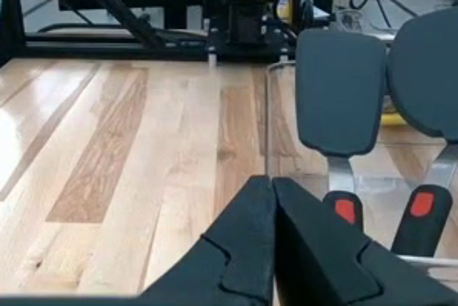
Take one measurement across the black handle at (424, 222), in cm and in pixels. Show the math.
True size: about 2.4 cm
Edge pixels: (405, 215), (443, 230)
Size in the image = sqrt((443 - 405)^2 + (230 - 215)^2) = 41 px
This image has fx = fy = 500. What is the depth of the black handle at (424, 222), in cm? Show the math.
Depth = focal length * true size / size in the image = 500 * 2.4 / 41 = 29.3 cm
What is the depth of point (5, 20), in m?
0.742
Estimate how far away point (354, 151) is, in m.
0.391
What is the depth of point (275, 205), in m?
0.089
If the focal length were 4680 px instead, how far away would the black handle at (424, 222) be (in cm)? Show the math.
Depth = focal length * true size / size in the image = 4680 * 2.4 / 41 = 274.0 cm
